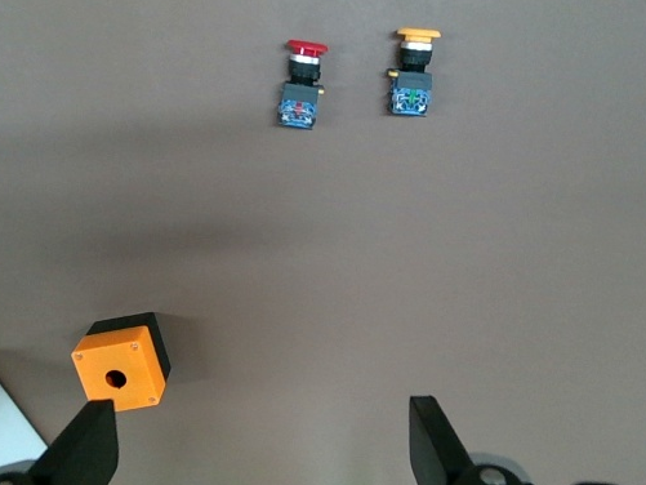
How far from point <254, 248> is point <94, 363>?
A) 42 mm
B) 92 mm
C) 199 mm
C) 199 mm
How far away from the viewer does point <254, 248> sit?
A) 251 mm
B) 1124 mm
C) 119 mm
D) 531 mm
D) 531 mm
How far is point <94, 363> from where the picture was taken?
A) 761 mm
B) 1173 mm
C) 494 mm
C) 494 mm
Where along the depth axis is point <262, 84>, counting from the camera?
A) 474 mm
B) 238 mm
A) 474 mm
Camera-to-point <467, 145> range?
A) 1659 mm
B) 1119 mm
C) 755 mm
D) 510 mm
D) 510 mm
